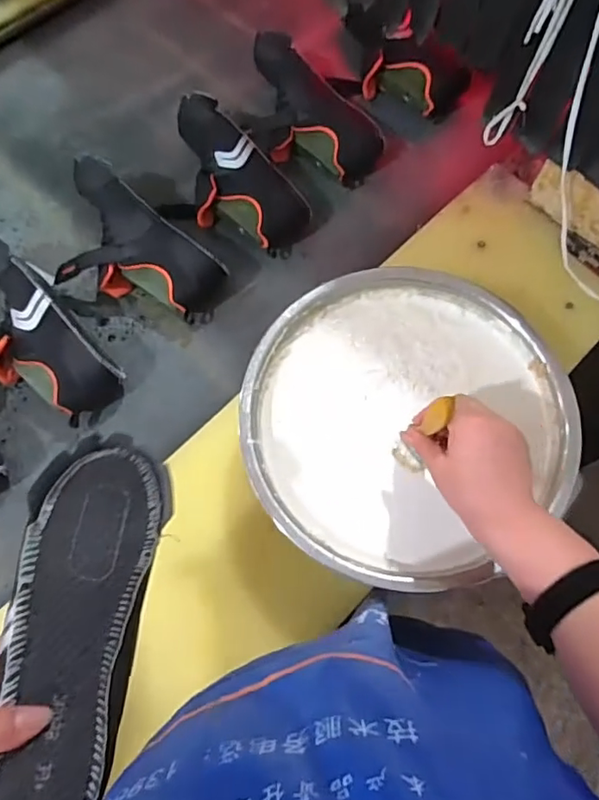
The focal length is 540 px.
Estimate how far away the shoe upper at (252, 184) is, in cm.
78.6
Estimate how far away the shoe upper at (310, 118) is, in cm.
82.9
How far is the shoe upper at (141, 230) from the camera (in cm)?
72.9
